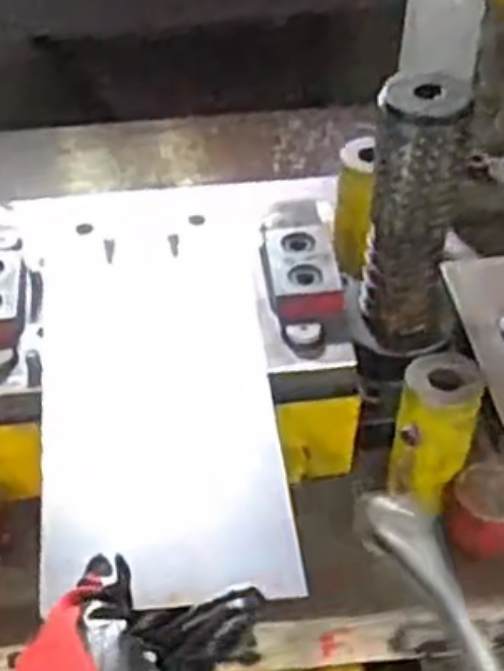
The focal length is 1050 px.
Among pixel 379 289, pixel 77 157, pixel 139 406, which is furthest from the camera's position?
pixel 77 157

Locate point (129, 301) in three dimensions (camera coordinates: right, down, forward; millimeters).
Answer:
(-72, -20, 610)

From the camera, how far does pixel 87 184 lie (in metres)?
1.37

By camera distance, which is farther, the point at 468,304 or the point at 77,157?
the point at 77,157

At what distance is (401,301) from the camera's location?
0.63m

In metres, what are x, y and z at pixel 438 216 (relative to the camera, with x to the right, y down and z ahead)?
(0.098, -0.062, 0.578)

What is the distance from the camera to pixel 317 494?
628mm

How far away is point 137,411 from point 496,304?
26.6cm

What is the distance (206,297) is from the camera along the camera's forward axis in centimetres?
61.3

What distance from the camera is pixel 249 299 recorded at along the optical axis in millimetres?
607

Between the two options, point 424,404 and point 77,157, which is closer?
point 424,404

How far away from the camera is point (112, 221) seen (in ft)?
2.19

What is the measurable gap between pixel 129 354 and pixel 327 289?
4.62 inches

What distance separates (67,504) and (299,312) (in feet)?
0.58

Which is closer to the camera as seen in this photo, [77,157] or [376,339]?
[376,339]

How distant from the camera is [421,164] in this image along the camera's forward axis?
553 mm

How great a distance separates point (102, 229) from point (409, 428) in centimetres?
23.6

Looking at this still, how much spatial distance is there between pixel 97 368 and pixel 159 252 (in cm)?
10.0

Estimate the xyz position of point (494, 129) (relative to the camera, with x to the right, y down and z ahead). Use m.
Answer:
(0.238, -0.201, 1.089)

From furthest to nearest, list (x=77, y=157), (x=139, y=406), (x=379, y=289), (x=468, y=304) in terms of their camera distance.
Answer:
(x=77, y=157)
(x=468, y=304)
(x=379, y=289)
(x=139, y=406)

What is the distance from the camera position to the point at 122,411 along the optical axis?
0.55m

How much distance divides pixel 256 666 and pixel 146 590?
13.5 cm

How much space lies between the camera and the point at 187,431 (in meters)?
0.54
